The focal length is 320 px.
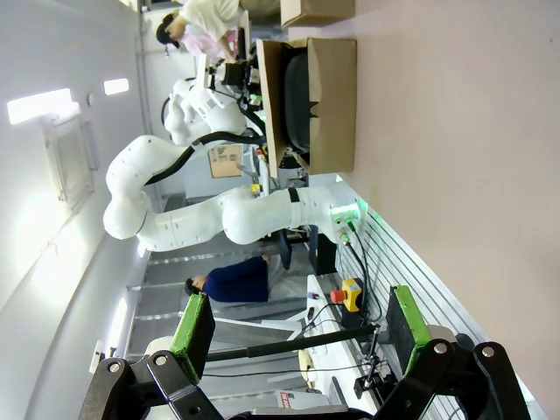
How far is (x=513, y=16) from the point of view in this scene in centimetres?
17.2

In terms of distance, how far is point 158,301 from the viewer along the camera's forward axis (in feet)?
12.505

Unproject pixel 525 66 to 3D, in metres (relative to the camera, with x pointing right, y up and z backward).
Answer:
(0.197, 0.120, -0.179)

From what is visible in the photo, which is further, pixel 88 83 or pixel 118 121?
pixel 118 121

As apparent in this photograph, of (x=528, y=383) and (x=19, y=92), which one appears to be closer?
(x=528, y=383)

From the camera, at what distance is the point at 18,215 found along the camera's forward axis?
166.2 centimetres

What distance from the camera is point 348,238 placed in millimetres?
892

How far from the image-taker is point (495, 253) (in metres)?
0.252

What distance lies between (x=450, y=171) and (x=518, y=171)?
9.8 centimetres

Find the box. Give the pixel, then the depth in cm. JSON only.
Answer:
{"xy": [328, 105], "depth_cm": 51.0}

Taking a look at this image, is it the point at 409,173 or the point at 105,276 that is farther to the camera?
the point at 105,276

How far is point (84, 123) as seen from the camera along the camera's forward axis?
109.51 inches

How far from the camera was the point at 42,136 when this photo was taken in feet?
6.592

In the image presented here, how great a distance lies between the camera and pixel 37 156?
6.329ft

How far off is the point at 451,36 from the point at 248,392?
2986 mm

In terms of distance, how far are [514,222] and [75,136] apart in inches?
131.16

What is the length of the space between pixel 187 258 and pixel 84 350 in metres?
2.464

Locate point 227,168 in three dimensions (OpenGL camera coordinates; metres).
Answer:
(-0.563, 0.519, -3.415)
